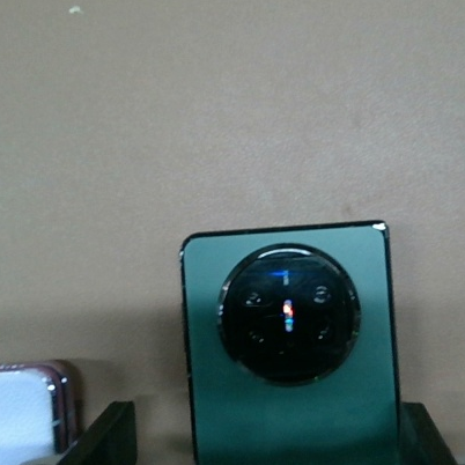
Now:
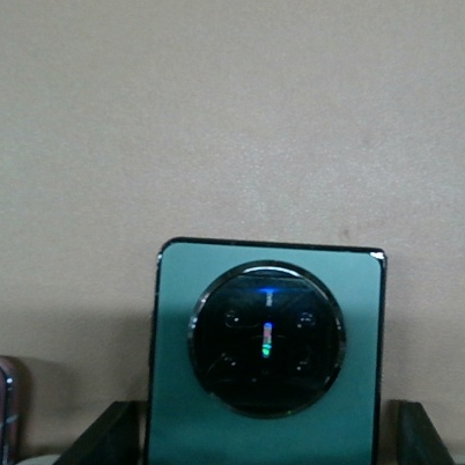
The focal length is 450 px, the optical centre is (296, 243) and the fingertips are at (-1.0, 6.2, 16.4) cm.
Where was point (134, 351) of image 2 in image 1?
[170, 341]
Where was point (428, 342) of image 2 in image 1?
[436, 301]
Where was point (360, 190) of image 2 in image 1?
[356, 168]
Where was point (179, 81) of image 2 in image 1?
[177, 89]
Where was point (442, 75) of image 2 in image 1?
[420, 51]
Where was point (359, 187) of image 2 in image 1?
[355, 166]
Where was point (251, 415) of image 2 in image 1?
[283, 384]
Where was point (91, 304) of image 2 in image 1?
[126, 304]
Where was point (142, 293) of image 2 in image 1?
[170, 288]
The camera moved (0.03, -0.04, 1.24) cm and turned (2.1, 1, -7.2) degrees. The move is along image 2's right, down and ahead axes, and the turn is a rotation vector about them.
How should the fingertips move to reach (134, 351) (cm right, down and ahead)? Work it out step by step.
In image 1: (170, 341)
Lens distortion: small
Corrected for the turn = (170, 341) rotated by (-2.1, -1, 7.2) degrees = (148, 342)
Disparity in x = 148 - 134 = 14 px
Pixels from centre = 148 - 296 = -148 px
Depth = (focal length * move right - pixels from centre * move ahead) / disparity = (450 * 0.03 - (-148) * 1.24) / 14 = (13.5 - (-183.52)) / 14 = 197.02 / 14 = 14.1 cm
Right of the camera = (x - centre x) * depth / focal length = (134 - 296) * 14.1 / 450 = -5.1 cm
Down from the camera = (y - centre y) * depth / focal length = (351 - 243) * 14.1 / 450 = 3.4 cm
Offset = (right, down, depth) - fingertips = (-5.1, 3.4, 14.1) - (-1.0, 6.2, 16.4) = (-4.1, -2.8, -2.3) cm
Would closing now pinch that exact spot? no
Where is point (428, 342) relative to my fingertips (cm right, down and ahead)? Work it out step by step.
In image 1: (436, 301)
Lens distortion: small
Corrected for the turn = (436, 301) rotated by (-2.1, -1, 7.2) degrees = (419, 334)
Disparity in x = 419 - 428 = -9 px, too small to triangulate
Depth by eye: about 14.8 cm
Right of the camera = (x - centre x) * depth / focal length = (428 - 296) * 14.8 / 450 = 4.3 cm
Down from the camera = (y - centre y) * depth / focal length = (342 - 243) * 14.8 / 450 = 3.3 cm
Offset = (right, down, depth) - fingertips = (4.3, 3.3, 14.8) - (-1.0, 6.2, 16.4) = (5.3, -2.9, -1.6) cm
Would closing now pinch that exact spot? no
